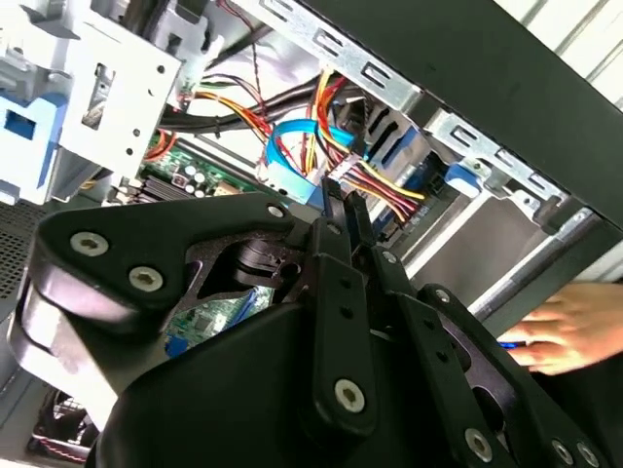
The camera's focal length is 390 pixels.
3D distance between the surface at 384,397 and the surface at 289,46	27.5 cm
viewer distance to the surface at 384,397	7.7 cm
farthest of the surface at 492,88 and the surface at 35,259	The surface at 492,88
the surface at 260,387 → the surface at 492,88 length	14.0 cm
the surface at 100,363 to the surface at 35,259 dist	2.1 cm
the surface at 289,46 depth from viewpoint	28.9 cm
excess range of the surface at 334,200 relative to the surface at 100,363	8.2 cm
